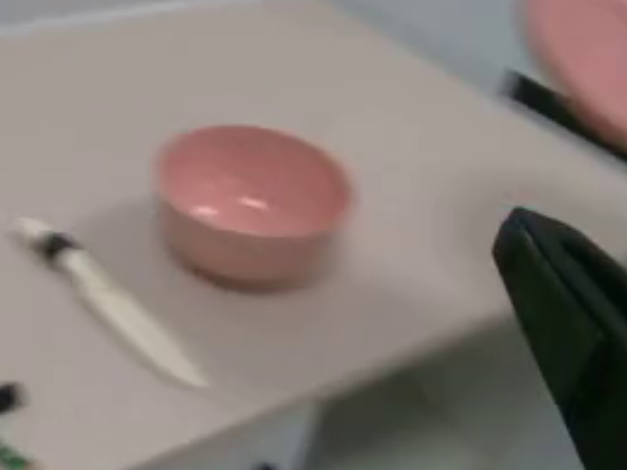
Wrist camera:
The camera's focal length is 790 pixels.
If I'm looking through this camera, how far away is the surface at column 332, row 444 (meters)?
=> That's 0.942 m.
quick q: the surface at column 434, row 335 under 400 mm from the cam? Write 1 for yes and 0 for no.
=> 0
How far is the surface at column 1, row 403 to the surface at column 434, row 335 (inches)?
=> It comes to 12.2 in.
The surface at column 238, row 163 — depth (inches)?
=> The surface at column 238, row 163 sits about 25.3 in away.
